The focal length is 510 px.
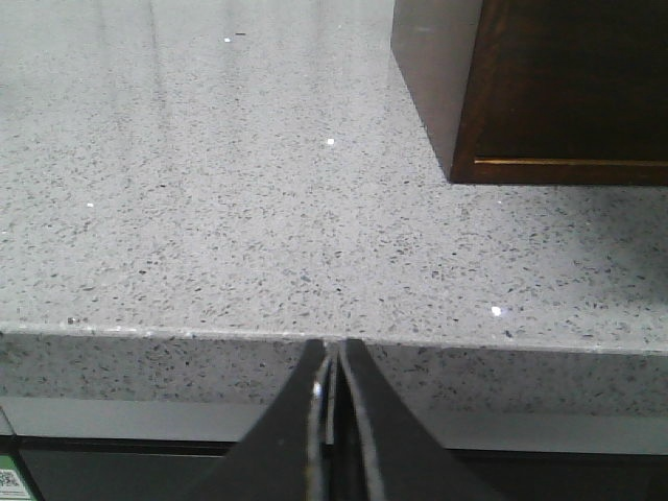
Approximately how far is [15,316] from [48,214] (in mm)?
68

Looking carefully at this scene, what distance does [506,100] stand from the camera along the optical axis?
25.1 cm

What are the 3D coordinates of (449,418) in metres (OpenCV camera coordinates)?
(0.045, 0.074, 0.202)

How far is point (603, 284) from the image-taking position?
215mm

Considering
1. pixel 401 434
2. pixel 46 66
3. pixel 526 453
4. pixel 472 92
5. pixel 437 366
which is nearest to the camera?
pixel 401 434

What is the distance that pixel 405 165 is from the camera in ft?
0.965

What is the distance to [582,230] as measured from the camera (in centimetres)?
24.5

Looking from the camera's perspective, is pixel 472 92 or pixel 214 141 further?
pixel 214 141

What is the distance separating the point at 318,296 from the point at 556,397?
0.316ft

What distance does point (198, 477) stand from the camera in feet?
0.808

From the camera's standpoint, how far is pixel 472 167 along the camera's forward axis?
271 mm

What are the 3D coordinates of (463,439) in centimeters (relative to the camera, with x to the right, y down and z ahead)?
(5.3, 8.6, 21.1)

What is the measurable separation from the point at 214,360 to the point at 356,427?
121 millimetres

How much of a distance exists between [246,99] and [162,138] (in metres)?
0.078

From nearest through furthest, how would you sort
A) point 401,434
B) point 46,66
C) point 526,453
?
point 401,434 → point 526,453 → point 46,66

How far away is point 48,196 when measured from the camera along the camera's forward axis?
259 mm

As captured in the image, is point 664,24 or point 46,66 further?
point 46,66

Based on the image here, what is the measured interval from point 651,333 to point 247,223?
0.172 metres

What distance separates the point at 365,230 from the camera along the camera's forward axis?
0.242 metres

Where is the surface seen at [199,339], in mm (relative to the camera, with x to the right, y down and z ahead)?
(-49, 40, 187)

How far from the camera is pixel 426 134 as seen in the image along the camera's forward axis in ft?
1.084

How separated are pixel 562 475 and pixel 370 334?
0.116m

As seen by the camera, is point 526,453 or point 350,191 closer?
point 526,453
